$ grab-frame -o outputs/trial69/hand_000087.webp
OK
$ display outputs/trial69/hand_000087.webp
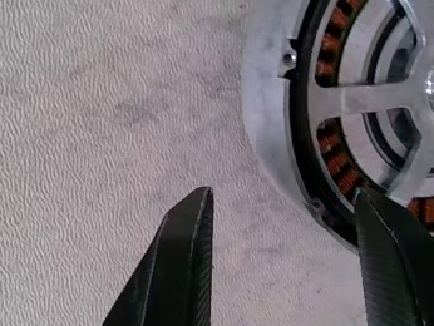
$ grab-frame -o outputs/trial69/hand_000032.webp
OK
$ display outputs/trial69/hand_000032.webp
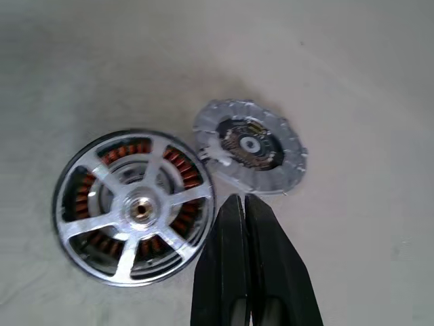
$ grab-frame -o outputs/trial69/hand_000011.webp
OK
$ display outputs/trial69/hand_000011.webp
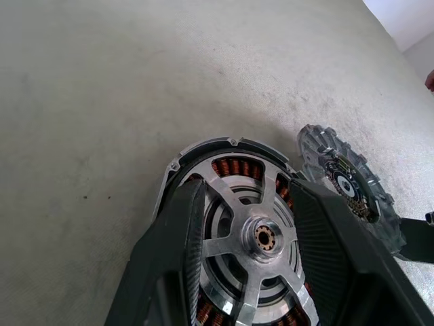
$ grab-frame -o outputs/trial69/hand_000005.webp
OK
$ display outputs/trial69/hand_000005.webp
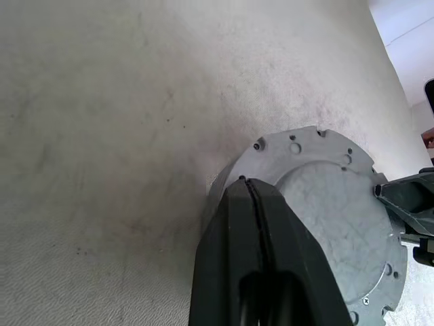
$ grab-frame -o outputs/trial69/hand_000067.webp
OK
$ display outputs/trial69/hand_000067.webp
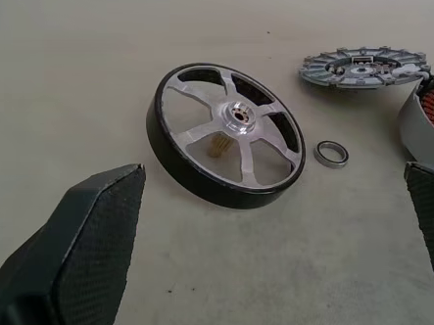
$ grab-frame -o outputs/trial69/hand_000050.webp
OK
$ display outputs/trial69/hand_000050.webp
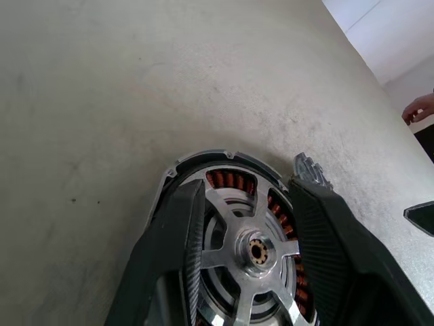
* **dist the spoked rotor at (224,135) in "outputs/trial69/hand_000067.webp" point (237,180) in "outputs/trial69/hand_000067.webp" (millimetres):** 26
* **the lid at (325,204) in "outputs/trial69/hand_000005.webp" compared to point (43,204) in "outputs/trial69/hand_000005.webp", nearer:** point (43,204) in "outputs/trial69/hand_000005.webp"
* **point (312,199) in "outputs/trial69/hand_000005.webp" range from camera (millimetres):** 118
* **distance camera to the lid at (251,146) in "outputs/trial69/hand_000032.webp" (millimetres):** 204
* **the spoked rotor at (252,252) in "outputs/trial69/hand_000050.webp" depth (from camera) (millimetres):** 110
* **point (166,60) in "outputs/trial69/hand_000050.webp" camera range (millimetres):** 186
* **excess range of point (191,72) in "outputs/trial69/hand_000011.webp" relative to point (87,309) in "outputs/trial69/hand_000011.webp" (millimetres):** 91
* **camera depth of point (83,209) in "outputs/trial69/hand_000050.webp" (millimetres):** 104
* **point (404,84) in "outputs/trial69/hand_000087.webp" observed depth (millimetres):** 120
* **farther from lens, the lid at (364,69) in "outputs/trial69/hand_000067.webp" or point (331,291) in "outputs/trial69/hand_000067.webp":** lid at (364,69) in "outputs/trial69/hand_000067.webp"
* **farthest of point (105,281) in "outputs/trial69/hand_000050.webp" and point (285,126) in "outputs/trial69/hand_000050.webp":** point (285,126) in "outputs/trial69/hand_000050.webp"
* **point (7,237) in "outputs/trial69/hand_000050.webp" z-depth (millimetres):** 87
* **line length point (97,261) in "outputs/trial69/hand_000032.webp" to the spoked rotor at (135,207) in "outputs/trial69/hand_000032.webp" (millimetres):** 35
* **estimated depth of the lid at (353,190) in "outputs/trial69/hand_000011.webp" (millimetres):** 187
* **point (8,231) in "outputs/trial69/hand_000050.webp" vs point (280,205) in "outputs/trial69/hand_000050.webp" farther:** point (280,205) in "outputs/trial69/hand_000050.webp"
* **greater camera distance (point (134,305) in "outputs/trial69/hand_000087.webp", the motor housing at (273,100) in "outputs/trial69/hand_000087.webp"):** motor housing at (273,100) in "outputs/trial69/hand_000087.webp"
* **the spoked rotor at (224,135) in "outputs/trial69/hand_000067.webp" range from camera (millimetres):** 193
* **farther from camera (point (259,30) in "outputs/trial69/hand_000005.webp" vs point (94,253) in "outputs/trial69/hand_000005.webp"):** point (259,30) in "outputs/trial69/hand_000005.webp"
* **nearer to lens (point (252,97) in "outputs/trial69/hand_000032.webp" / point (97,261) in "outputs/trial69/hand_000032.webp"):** point (97,261) in "outputs/trial69/hand_000032.webp"
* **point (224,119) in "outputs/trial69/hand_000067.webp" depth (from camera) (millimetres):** 197
